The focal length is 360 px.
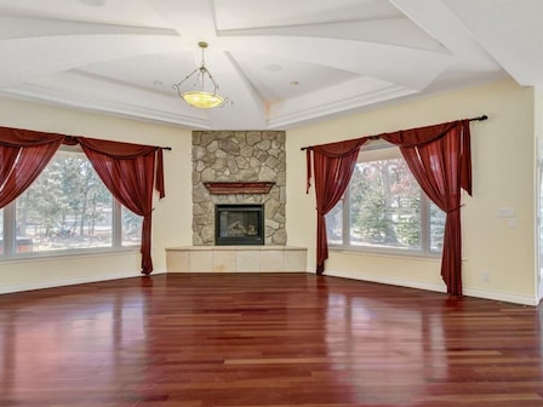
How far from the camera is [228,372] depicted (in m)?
2.47

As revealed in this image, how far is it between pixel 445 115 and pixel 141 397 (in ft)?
15.6

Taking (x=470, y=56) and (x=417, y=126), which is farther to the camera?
(x=417, y=126)

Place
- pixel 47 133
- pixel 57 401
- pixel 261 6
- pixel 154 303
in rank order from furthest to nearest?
1. pixel 47 133
2. pixel 154 303
3. pixel 261 6
4. pixel 57 401

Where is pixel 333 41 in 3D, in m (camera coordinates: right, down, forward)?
(0.63, -1.60, 3.62)

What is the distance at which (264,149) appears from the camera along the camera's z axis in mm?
7011

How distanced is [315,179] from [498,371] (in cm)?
443

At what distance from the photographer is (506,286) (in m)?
4.18

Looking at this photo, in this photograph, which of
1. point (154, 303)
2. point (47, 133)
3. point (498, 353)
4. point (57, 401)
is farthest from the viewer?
point (47, 133)

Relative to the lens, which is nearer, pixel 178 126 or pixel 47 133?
pixel 47 133

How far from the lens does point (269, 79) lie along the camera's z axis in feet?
17.5

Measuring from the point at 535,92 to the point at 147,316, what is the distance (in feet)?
16.7

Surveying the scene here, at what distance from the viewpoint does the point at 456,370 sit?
2368 millimetres

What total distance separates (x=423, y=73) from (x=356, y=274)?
323cm

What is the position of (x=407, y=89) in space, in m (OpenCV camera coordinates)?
(1.82, -1.51, 4.74)

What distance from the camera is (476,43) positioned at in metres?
3.36

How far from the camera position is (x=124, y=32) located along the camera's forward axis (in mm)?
3718

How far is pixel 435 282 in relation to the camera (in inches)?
192

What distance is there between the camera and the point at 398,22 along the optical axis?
3.53 m

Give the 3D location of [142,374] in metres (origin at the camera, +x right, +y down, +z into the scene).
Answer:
(-0.87, 1.17, 2.48)

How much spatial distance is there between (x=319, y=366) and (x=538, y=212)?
3.54 meters

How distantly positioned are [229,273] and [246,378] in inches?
171

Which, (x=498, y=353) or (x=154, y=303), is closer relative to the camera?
(x=498, y=353)
